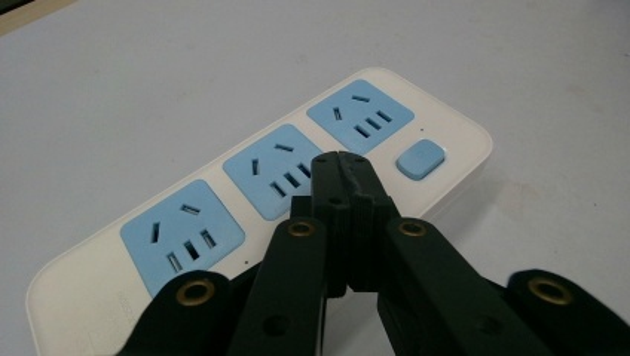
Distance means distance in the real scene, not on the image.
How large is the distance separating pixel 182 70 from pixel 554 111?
21.8 centimetres

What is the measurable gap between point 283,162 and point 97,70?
0.589 ft

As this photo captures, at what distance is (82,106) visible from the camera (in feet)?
0.653

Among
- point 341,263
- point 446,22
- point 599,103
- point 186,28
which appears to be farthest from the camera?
point 186,28

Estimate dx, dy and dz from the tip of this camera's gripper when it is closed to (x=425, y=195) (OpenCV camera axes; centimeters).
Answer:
(2.9, 0.0, 0.0)

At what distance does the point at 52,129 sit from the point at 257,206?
159mm

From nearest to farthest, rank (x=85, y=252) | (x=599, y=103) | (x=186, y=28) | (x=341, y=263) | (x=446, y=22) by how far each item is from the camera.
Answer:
(x=341, y=263) < (x=85, y=252) < (x=599, y=103) < (x=446, y=22) < (x=186, y=28)

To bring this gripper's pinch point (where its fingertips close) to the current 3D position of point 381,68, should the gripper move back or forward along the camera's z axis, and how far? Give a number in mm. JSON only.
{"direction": "forward", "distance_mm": 40}

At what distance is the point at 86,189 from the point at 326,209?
0.474ft

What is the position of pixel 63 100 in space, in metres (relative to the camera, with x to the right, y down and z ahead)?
(-0.160, -0.049, 0.203)

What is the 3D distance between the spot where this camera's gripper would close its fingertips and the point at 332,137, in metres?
0.029

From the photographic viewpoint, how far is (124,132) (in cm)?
18.3

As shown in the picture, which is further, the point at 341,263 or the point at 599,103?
the point at 599,103

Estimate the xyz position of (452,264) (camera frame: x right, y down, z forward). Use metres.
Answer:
(0.027, 0.017, 0.063)

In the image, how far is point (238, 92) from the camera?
19.4 centimetres

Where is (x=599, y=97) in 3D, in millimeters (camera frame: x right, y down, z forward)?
(149, -42, 166)

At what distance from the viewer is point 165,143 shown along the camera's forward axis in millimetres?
176

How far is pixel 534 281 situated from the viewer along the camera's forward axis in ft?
0.198

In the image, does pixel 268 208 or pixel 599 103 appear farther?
pixel 599 103

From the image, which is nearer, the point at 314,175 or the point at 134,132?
the point at 314,175

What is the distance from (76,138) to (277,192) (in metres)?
0.142

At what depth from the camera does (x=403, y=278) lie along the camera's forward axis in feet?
0.213

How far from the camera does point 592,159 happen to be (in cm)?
14.5

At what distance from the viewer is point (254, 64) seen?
0.682 ft

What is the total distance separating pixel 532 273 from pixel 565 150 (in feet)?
0.391

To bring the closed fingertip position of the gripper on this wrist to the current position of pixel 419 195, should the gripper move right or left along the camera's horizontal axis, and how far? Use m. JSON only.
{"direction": "right", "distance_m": 0.027}

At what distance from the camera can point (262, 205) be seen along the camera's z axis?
11.5 cm
